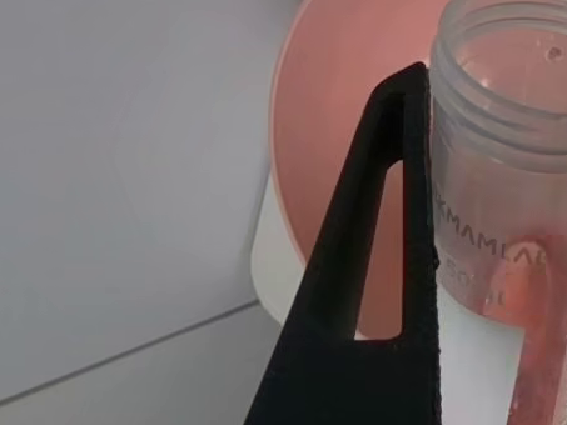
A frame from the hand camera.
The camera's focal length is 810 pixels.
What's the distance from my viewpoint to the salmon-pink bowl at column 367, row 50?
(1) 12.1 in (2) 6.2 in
(1) 12.1 in

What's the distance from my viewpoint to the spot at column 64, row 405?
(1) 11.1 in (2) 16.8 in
(2) 16.8 in

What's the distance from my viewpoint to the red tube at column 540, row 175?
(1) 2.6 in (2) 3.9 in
(2) 3.9 in

